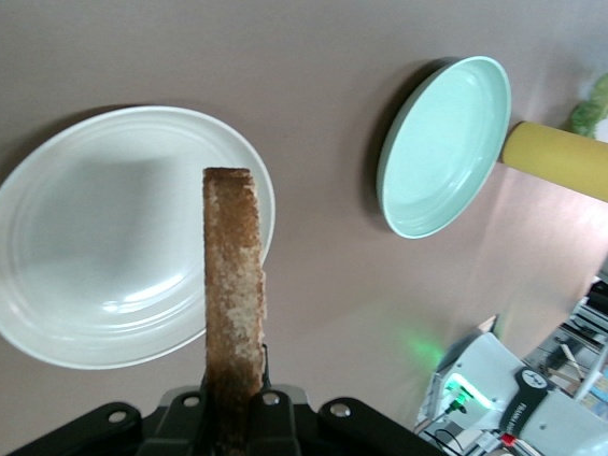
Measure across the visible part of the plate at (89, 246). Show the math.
Physical size ≈ 19.0 cm
Opposite edges: (27, 353), (213, 119)
Size in the image = √((213 − 27)² + (353 − 119)²) = 299 px
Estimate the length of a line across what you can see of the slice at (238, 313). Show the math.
Physical size ≈ 1.8 cm
Opposite edges: (206, 314), (264, 313)
Size in the image = √((264 − 206)² + (314 − 313)²) = 58 px
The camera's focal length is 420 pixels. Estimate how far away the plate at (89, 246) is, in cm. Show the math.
Distance = focal length × physical size / size in the image = 420 × 19.0 / 299 = 26.7 cm
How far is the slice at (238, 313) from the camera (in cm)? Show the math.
Distance = focal length × physical size / size in the image = 420 × 1.8 / 58 = 13.0 cm
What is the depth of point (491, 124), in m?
0.47
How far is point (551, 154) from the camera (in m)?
0.50
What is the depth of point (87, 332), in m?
0.29
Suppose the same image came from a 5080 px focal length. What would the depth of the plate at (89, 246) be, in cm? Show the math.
Distance = focal length × physical size / size in the image = 5080 × 19.0 / 299 = 322.8 cm
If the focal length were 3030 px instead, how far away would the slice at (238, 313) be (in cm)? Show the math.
Distance = focal length × physical size / size in the image = 3030 × 1.8 / 58 = 94.0 cm
